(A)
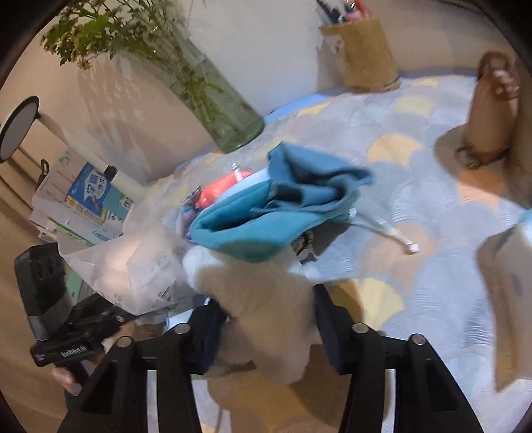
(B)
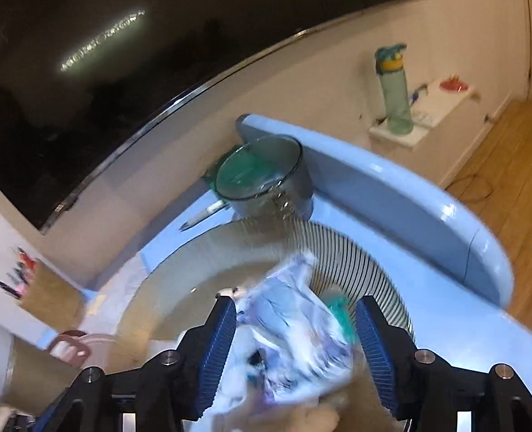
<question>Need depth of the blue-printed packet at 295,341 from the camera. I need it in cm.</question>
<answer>17.2 cm.</answer>
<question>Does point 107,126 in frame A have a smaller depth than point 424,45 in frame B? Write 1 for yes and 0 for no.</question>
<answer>1</answer>
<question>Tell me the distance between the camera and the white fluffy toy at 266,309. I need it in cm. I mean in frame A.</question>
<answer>10.0 cm.</answer>
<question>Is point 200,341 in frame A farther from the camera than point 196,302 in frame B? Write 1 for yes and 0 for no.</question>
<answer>0</answer>
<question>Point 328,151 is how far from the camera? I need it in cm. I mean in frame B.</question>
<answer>29.0 cm.</answer>
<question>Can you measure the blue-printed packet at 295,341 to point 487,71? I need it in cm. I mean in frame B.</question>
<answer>161.2 cm.</answer>
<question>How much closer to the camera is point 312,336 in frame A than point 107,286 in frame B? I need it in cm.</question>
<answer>31.0 cm.</answer>
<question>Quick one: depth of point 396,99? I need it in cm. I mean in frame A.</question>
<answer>18.0 cm.</answer>
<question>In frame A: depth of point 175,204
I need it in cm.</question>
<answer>33.1 cm.</answer>
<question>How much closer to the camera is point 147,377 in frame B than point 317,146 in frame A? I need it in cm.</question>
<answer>14.4 cm.</answer>
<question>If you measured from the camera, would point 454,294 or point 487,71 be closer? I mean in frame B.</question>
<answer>Point 454,294.</answer>
